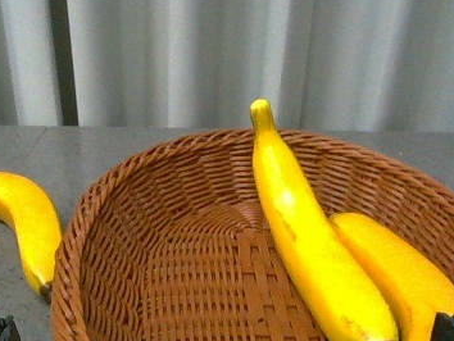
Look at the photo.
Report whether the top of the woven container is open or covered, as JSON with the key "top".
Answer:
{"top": "open"}
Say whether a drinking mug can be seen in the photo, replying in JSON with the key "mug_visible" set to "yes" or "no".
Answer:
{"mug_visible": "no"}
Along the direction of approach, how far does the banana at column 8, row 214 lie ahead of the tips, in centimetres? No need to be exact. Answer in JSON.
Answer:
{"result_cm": 27}
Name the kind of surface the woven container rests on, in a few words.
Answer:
A grey tabletop or counter
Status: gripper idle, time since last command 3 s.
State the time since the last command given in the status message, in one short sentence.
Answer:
The time since the last command is 3 s.
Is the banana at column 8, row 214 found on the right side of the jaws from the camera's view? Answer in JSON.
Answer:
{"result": false}
